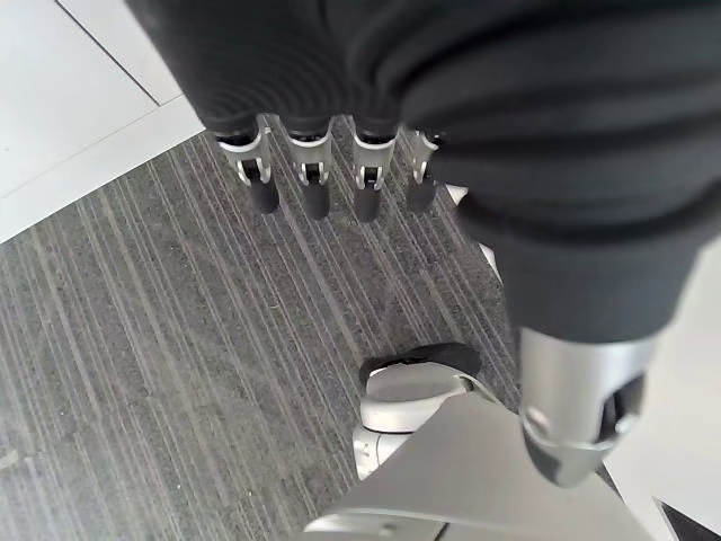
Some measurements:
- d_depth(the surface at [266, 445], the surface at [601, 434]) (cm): 53.4
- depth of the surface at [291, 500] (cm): 59.0
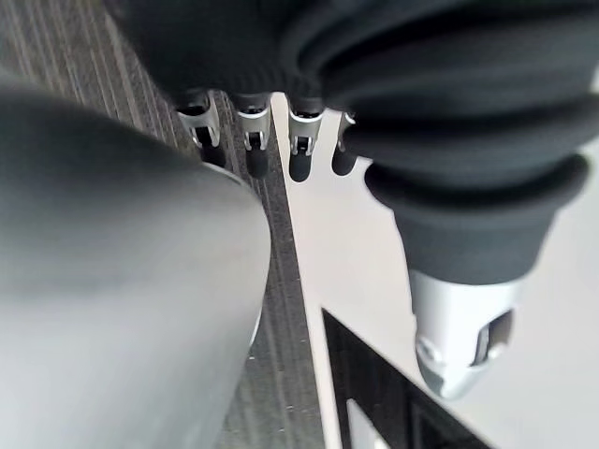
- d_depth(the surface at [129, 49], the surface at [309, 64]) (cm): 48.3
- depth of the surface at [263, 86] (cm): 7.9
